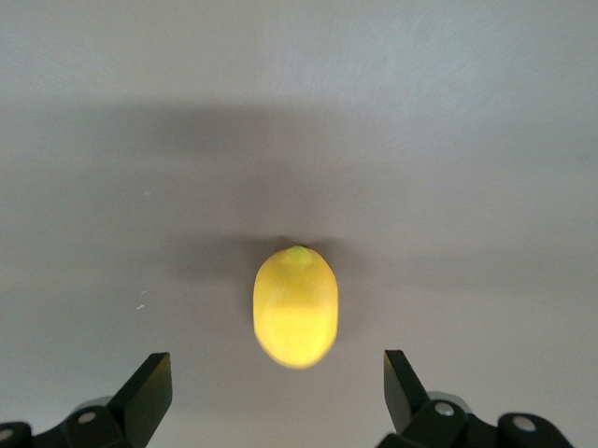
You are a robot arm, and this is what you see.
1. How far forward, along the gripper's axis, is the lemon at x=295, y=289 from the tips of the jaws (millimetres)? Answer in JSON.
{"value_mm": 63}
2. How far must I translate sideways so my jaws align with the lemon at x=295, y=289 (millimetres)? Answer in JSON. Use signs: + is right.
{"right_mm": 8}
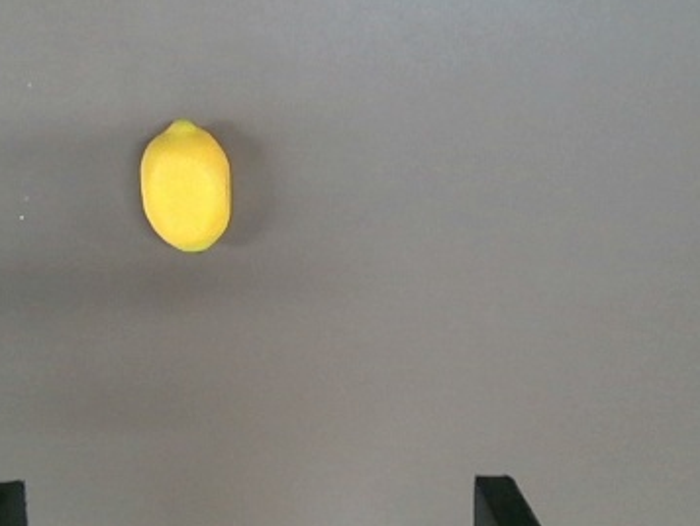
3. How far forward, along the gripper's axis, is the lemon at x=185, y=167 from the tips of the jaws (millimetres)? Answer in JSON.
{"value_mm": 342}
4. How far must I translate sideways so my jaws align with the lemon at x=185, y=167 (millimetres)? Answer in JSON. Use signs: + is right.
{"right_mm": -62}
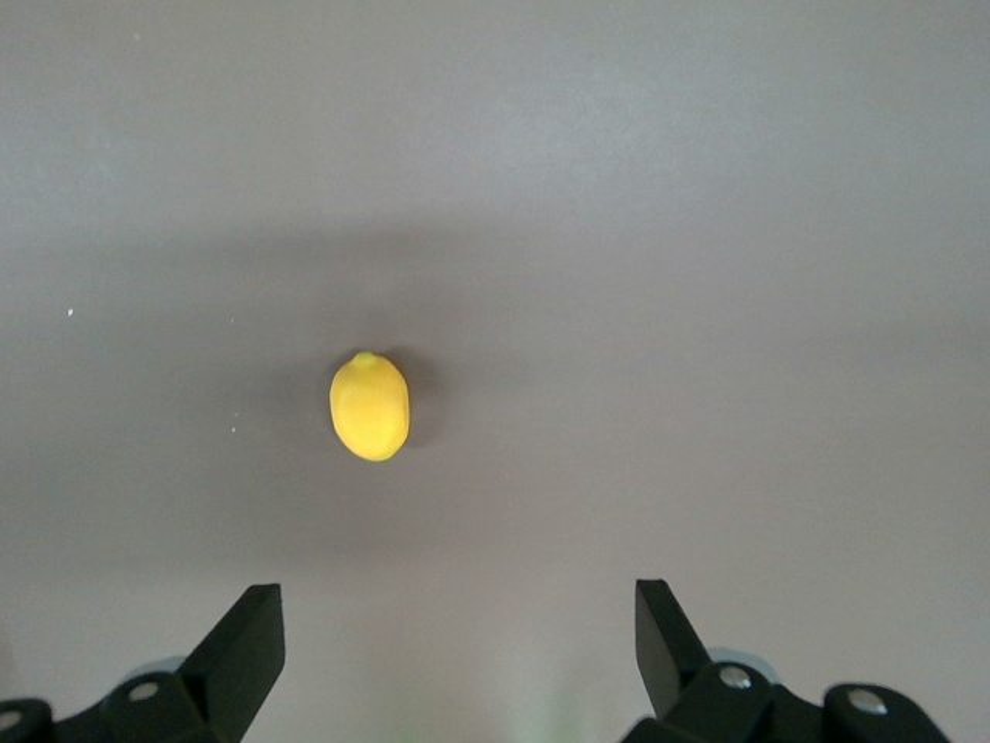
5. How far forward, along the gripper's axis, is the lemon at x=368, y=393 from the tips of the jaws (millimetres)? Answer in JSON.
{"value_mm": 298}
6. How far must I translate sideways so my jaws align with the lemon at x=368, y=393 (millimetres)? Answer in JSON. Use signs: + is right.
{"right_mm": -86}
